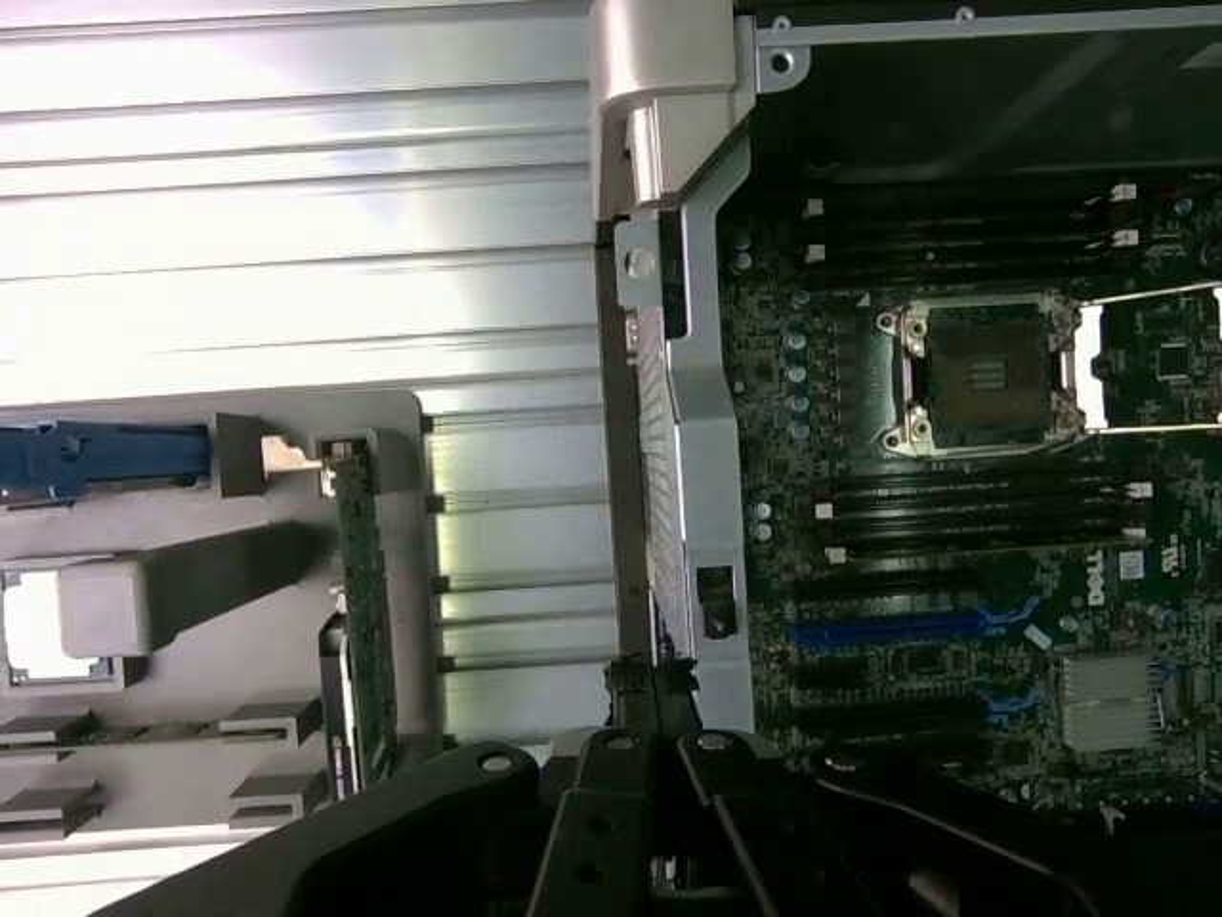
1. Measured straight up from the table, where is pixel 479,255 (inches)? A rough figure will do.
0 inches
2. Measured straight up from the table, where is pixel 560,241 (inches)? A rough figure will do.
0 inches
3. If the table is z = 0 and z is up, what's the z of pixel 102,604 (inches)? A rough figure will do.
6 inches
